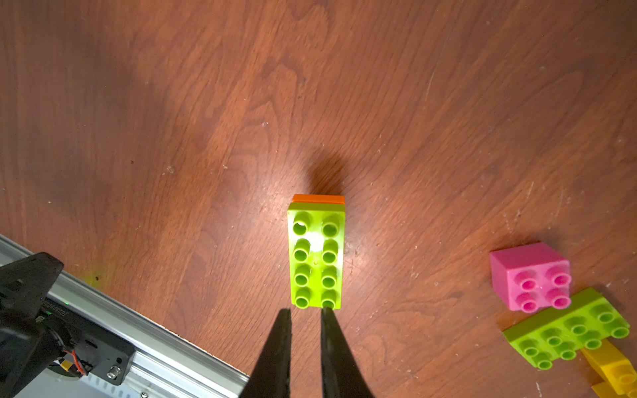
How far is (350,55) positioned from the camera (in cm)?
12.9

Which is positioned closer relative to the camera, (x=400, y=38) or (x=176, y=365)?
(x=400, y=38)

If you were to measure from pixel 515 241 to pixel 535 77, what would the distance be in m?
0.10

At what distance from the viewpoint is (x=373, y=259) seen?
171 millimetres

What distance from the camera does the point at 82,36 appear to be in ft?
0.48

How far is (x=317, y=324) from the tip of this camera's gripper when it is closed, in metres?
0.12

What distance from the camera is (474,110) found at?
0.424ft

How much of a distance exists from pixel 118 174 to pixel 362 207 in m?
0.19

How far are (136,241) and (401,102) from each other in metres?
0.24

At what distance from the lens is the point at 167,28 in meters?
0.14

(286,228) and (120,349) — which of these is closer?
(286,228)

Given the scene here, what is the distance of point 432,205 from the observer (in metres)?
0.15

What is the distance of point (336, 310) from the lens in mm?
193

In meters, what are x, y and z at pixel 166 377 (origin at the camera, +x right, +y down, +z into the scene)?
(-0.170, 0.203, 0.266)

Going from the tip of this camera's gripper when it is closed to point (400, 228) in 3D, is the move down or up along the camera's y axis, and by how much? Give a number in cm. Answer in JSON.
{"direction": "up", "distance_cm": 2.9}

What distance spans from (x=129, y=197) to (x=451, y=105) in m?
0.24

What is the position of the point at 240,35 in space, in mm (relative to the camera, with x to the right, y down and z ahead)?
(-41, -89, 133)

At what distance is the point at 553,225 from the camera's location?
0.476 ft

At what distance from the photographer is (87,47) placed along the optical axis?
0.485 ft

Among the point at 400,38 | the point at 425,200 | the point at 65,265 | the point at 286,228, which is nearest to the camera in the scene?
the point at 400,38

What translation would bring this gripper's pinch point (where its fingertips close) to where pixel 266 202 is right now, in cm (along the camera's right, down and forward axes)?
(-3.3, -4.6, 7.3)

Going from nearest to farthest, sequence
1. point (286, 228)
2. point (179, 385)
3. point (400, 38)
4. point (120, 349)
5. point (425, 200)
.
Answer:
point (400, 38), point (425, 200), point (286, 228), point (120, 349), point (179, 385)

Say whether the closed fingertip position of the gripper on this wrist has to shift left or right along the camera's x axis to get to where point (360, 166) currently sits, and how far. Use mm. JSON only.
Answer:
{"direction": "right", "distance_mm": 33}

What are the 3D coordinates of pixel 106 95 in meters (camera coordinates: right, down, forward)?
(-0.144, -0.066, 0.157)

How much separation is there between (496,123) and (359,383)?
146 mm

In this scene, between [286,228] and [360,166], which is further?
[286,228]

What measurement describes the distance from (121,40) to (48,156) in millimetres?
117
